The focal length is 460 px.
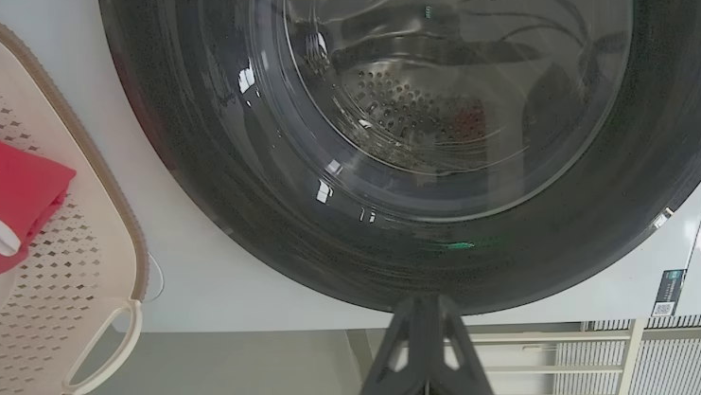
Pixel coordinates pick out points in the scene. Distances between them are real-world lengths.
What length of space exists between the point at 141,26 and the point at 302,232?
20.6 cm

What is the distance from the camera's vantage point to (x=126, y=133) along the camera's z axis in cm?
45.7

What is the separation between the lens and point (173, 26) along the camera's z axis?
0.39 meters

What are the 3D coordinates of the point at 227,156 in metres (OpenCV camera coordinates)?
(-0.104, -0.033, 0.430)

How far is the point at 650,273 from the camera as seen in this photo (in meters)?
0.43

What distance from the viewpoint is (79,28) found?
1.400 feet

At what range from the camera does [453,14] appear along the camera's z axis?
41.5 cm

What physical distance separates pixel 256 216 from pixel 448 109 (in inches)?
8.07

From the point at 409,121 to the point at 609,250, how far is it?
22.3 centimetres

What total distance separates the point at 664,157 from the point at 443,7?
22.6 cm

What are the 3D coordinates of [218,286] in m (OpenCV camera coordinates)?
(-0.140, 0.097, 0.512)

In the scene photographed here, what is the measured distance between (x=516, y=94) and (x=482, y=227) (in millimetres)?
128

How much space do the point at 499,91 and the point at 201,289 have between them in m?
0.37

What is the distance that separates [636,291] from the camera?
44.1 cm

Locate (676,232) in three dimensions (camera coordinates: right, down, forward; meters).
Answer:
(0.324, 0.032, 0.412)

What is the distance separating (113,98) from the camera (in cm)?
44.6

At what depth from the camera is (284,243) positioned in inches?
17.70

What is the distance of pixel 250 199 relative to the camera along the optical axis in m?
0.44
